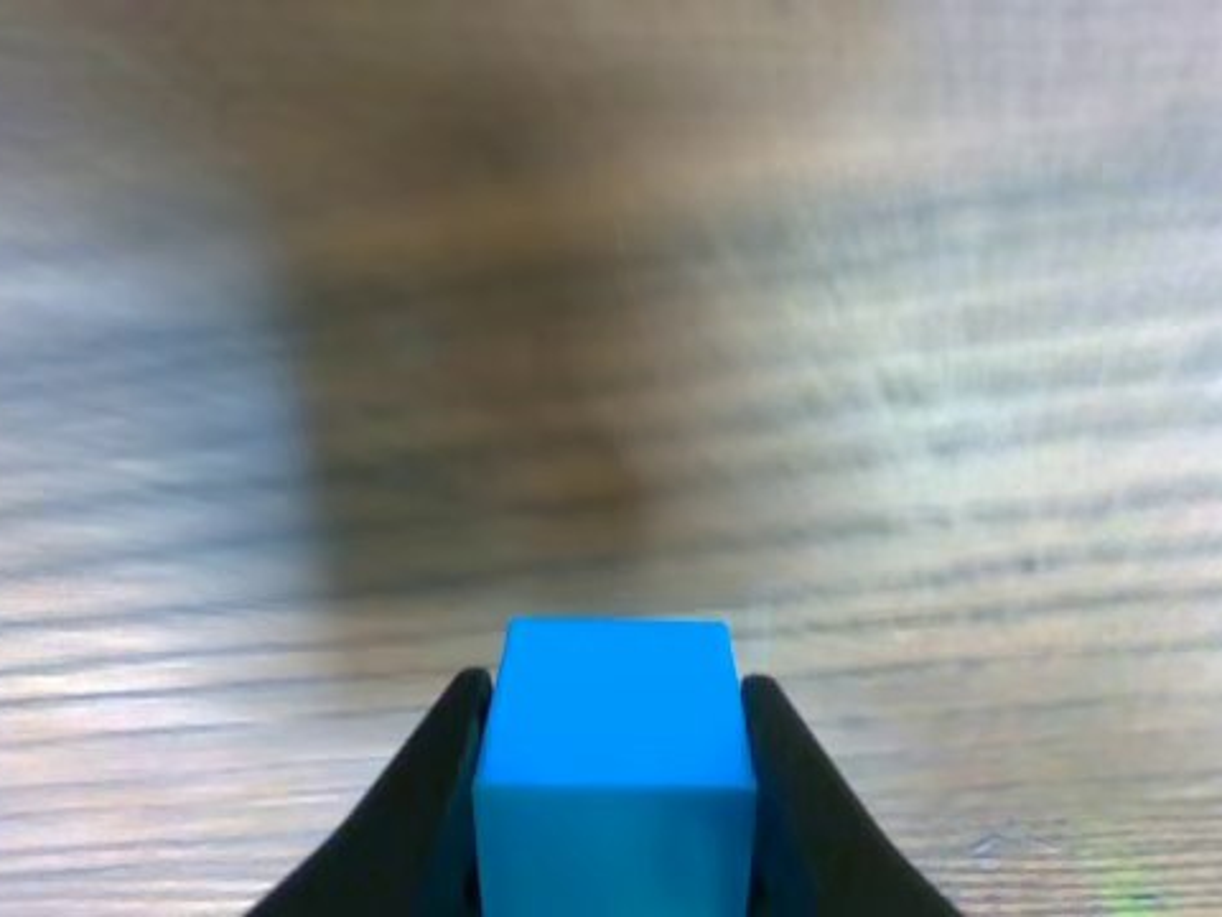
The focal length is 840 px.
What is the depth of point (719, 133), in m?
0.098
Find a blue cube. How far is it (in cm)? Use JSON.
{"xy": [617, 775], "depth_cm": 7.7}
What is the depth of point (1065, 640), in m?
0.129
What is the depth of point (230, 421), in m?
0.110
